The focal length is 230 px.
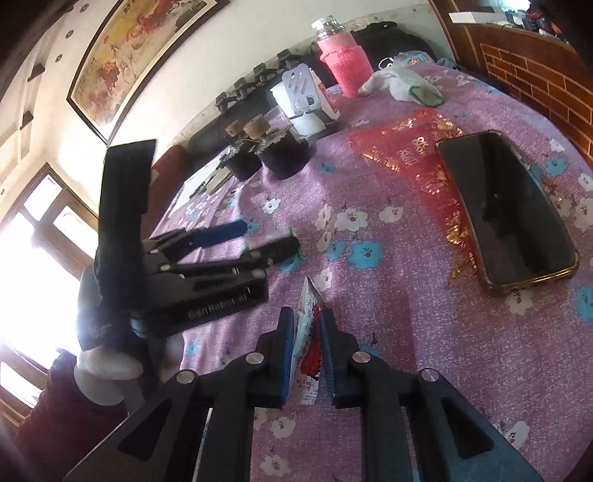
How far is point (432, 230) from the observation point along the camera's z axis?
0.138 metres

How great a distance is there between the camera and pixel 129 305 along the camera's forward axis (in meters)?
0.086

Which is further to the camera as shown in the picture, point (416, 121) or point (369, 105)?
point (369, 105)

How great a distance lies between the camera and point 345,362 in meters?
0.080

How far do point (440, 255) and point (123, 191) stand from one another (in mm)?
176

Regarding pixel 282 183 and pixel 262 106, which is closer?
pixel 282 183

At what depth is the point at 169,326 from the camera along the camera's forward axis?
10.3 centimetres

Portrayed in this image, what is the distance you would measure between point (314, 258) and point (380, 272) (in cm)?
5.7

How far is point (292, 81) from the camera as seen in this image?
0.873ft

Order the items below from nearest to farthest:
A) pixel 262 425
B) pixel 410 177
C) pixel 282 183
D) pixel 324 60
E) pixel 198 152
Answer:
pixel 262 425 < pixel 410 177 < pixel 282 183 < pixel 324 60 < pixel 198 152

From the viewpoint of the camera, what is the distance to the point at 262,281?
150 millimetres

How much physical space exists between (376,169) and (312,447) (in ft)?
0.751

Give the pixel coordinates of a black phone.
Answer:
[508,208]

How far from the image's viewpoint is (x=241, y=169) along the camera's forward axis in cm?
37.7

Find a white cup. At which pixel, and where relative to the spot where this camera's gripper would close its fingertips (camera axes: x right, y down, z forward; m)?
(281, 101), offset (-0.035, -0.288, 0.184)

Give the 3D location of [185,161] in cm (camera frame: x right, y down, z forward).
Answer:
(-100.1, -80.0, 166.1)

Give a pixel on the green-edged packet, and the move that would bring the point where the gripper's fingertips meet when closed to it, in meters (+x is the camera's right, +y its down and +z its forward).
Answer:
[300, 253], offset (-0.003, -0.037, 0.066)

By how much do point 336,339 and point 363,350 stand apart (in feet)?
0.134

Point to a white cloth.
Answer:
(400, 85)

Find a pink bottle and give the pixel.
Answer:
(345, 63)

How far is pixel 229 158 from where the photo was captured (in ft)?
1.184

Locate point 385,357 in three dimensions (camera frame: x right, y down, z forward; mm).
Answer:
(47, 58, 113)
